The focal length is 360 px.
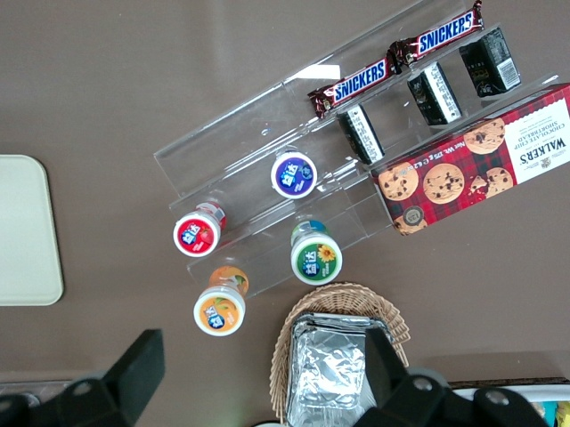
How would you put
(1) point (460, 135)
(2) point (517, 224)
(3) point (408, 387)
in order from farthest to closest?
1. (2) point (517, 224)
2. (1) point (460, 135)
3. (3) point (408, 387)

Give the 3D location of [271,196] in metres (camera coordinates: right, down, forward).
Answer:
(-0.032, -0.024, 0.588)

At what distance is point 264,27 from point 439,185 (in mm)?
356

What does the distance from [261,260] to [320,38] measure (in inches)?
14.10

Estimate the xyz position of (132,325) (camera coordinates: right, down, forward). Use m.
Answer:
(-0.283, 0.205, 0.636)

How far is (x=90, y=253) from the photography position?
0.607 m

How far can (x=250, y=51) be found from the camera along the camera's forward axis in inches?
21.46

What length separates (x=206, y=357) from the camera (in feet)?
2.125

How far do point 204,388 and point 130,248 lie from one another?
29.5 centimetres

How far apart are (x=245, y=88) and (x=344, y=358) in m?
0.463

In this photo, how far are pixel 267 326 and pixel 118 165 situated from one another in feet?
1.236

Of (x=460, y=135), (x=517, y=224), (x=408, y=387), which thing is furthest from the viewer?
(x=517, y=224)

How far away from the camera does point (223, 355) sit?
648mm

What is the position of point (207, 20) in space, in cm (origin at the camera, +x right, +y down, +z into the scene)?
(-12.5, -28.9, 53.7)

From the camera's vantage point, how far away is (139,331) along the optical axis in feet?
2.090

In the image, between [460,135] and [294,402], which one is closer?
[460,135]

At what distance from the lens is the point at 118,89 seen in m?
0.552

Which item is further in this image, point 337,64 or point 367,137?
point 337,64

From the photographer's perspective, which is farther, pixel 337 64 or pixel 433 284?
pixel 433 284

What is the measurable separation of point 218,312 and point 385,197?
22.9cm

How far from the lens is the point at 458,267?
2.043 feet

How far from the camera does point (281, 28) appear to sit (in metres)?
0.539

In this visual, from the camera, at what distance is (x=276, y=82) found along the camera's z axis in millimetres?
552
